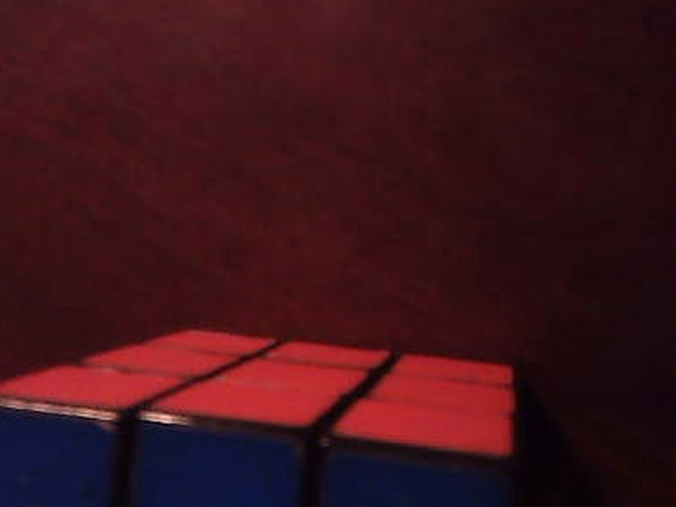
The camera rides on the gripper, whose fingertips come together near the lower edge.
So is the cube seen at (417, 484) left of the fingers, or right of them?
right
